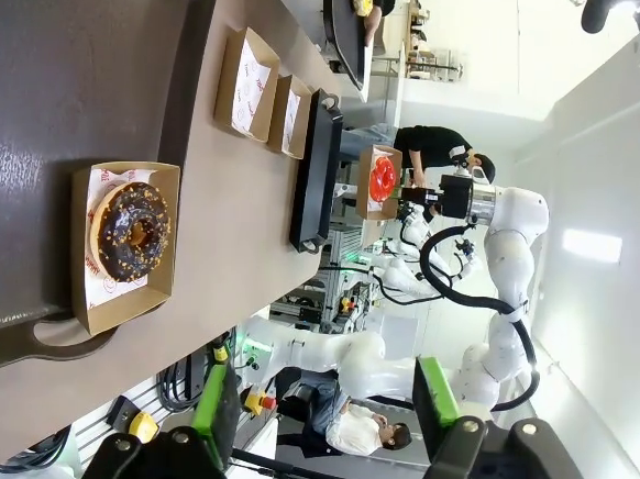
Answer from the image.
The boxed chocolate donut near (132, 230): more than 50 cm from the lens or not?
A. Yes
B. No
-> B. No
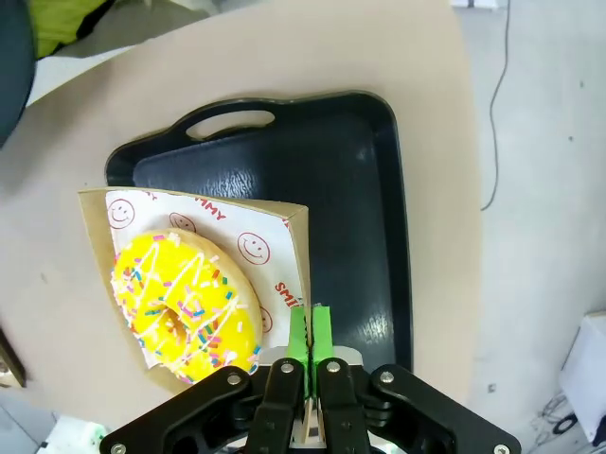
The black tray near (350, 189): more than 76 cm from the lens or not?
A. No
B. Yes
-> A. No
